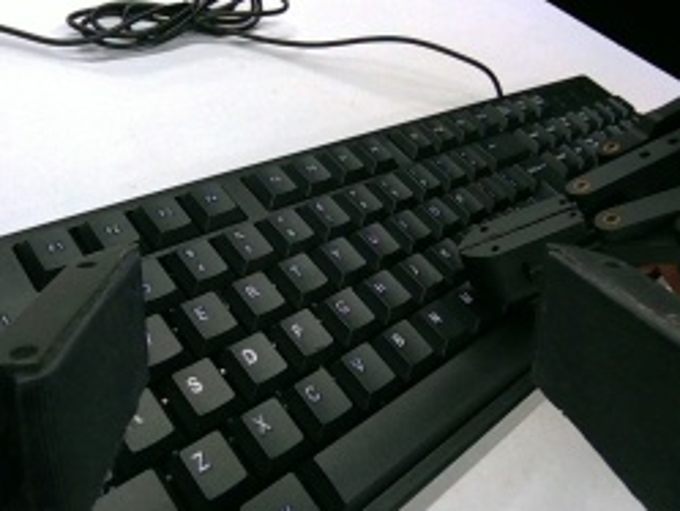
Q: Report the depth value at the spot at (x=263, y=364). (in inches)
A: 6.5
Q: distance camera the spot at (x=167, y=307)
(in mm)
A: 171
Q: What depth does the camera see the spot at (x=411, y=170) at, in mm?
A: 256
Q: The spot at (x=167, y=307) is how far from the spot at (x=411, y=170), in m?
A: 0.128
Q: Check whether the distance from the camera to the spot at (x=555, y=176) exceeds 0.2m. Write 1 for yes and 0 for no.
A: 1
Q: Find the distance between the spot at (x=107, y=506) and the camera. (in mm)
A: 130
